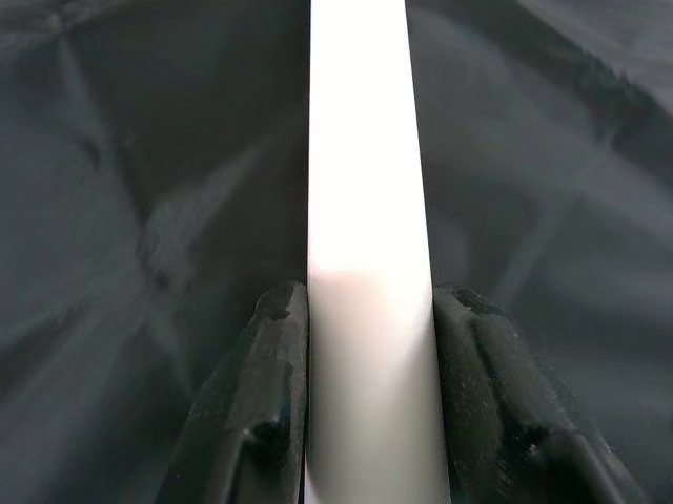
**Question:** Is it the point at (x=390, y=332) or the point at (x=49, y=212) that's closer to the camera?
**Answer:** point at (x=390, y=332)

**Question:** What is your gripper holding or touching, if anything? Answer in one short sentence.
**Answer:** My gripper has a long, smooth white bar between its fingers.

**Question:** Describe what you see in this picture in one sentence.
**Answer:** A long, straight white bar runs between two dark gripper fingers, above a wrinkled black sheet.

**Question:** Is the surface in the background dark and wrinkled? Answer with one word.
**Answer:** Yes

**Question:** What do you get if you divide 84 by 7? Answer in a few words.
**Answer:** It's 12.

